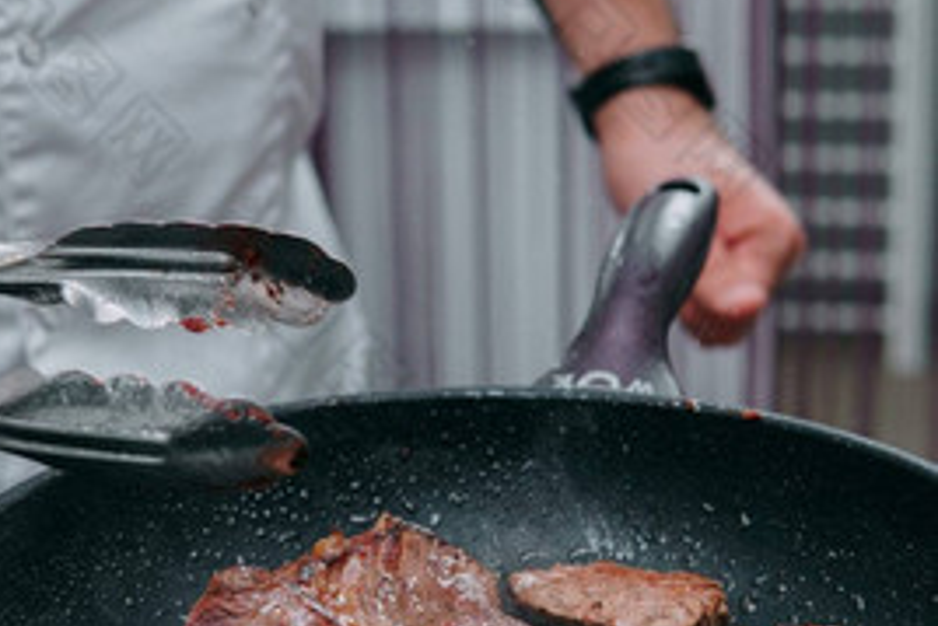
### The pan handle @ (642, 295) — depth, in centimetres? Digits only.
97.4

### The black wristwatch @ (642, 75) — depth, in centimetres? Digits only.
110.3

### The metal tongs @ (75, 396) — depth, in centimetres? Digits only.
76.8

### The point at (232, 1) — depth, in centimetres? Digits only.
106.1

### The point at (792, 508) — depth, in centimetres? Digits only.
92.3

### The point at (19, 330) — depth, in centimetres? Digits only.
103.8

